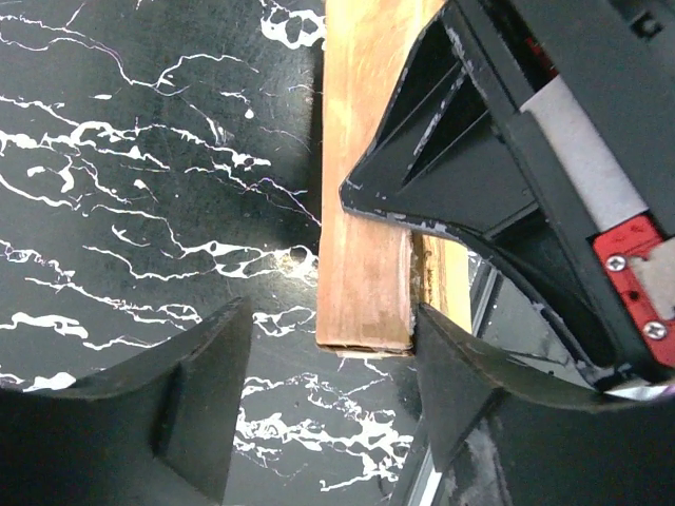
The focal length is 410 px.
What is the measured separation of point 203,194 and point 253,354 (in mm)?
129

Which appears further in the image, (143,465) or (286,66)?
(286,66)

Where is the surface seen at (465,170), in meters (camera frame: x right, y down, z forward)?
(0.034, -0.024, 0.111)

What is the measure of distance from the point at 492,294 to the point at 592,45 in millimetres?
287

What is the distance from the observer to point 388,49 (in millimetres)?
170

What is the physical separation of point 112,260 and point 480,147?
0.276m

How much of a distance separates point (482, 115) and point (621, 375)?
7.5 centimetres

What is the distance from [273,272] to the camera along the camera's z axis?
1.012 feet

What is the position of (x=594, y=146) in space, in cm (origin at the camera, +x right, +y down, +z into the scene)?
(4.0, -1.8, 6.4)

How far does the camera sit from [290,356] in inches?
12.84

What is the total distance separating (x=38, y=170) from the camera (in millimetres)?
276

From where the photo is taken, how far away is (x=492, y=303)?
0.331 m

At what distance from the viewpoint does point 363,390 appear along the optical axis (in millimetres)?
340

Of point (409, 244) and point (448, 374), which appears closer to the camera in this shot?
point (448, 374)

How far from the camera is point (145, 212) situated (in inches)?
11.38

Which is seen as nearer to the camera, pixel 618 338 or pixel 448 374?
pixel 618 338

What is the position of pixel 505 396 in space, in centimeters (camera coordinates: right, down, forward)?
(2.9, 2.4, 7.1)

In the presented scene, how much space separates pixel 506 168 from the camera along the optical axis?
99 millimetres

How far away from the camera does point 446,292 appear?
0.165 metres

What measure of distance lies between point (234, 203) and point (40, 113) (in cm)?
13.7

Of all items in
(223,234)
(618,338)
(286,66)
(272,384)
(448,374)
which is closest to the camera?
(618,338)

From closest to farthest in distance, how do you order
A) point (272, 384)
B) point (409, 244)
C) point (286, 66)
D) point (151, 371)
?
point (151, 371) → point (409, 244) → point (286, 66) → point (272, 384)

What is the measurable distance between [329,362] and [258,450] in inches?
3.93
